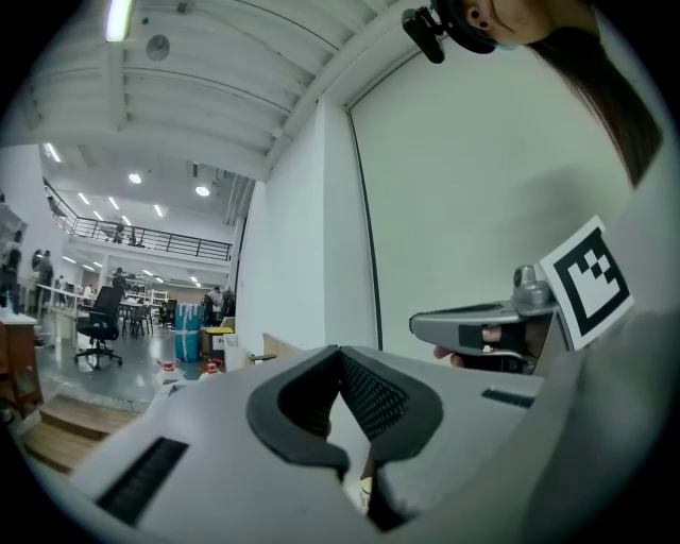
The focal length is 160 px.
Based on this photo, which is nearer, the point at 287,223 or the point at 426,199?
the point at 426,199

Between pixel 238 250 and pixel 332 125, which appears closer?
pixel 332 125

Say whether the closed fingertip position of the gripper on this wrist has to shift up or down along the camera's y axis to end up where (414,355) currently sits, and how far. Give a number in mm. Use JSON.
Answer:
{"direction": "down", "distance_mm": 222}

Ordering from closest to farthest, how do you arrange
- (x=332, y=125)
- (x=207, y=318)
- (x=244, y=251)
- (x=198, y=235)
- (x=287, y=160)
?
(x=332, y=125)
(x=287, y=160)
(x=244, y=251)
(x=207, y=318)
(x=198, y=235)

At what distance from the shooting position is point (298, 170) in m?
0.998

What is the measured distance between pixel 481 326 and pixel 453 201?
49.4 cm

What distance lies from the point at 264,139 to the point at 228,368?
243.9cm

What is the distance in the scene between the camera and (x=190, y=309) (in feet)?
6.400

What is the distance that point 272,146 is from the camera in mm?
1537

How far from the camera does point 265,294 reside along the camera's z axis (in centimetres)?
108.5

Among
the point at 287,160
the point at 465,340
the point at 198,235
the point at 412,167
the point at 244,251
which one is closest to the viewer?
the point at 465,340

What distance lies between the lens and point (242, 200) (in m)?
4.976

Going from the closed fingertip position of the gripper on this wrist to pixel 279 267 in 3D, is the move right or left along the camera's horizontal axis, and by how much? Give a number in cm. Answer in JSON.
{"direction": "left", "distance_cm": 35.1}

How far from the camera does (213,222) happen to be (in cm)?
546.3

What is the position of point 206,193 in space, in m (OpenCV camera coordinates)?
(-4.678, -2.696, 4.441)

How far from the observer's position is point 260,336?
3.525ft

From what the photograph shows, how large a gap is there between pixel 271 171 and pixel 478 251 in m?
2.176

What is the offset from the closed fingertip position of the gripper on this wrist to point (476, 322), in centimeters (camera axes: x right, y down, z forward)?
(10.3, -1.1, -0.9)

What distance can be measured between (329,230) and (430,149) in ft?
1.719

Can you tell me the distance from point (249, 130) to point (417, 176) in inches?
73.36

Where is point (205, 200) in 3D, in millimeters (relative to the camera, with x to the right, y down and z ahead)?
(-5150, -2696, 4891)

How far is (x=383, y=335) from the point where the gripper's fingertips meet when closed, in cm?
50.8

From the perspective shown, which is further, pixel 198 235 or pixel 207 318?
pixel 198 235

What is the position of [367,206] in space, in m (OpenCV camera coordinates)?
(0.134, -0.291, 0.705)

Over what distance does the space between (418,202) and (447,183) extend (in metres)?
0.124

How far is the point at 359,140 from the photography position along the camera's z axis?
824mm

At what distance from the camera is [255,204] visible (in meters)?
2.214
